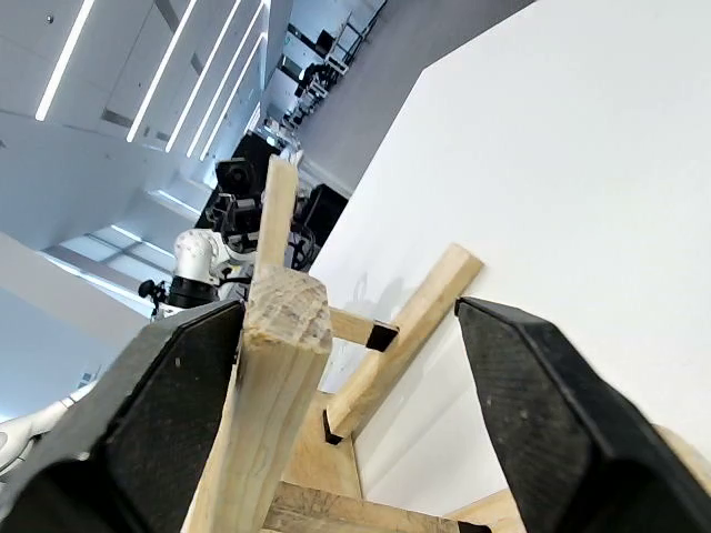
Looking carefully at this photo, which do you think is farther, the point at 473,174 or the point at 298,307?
the point at 473,174

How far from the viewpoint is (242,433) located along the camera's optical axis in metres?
0.096

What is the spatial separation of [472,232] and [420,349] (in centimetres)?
13.1

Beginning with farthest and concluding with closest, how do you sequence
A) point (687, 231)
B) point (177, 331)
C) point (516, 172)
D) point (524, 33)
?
point (524, 33) > point (516, 172) > point (687, 231) > point (177, 331)

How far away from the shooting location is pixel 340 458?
33.8 cm

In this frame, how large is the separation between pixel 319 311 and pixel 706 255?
0.635 feet

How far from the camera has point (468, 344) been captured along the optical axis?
9.4 cm

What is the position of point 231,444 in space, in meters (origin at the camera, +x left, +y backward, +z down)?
(0.035, -0.097, 0.045)

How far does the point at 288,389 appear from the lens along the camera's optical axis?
0.296ft

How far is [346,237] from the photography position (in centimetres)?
70.9

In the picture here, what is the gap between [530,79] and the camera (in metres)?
0.380

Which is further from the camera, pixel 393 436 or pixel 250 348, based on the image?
pixel 393 436

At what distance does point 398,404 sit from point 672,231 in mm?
240

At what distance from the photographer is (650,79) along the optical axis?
0.808 feet

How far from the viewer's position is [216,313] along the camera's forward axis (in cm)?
8.5

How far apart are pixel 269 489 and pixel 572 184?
11.50 inches

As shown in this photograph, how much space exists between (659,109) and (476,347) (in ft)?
0.875

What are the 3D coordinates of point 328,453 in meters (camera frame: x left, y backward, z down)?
(0.024, -0.337, 0.166)

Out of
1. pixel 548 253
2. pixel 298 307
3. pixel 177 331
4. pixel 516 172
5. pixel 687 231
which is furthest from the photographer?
pixel 516 172

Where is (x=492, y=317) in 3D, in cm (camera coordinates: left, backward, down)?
(-3.3, -7.9, 0.7)

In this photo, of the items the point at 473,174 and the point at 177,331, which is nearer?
the point at 177,331

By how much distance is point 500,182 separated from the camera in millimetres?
344

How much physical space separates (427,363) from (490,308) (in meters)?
0.244
